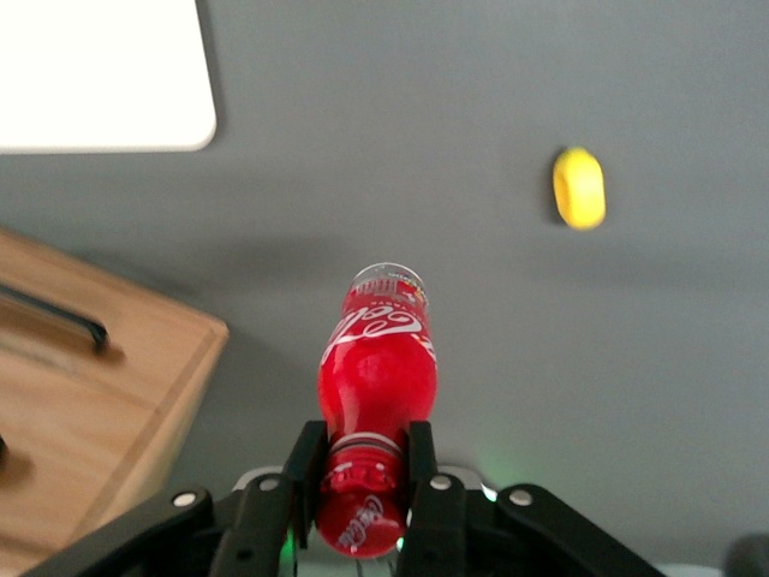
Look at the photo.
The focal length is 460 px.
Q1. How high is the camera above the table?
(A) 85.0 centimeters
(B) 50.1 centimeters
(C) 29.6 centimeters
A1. B

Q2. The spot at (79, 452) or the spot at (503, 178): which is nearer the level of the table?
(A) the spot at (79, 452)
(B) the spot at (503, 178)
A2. B

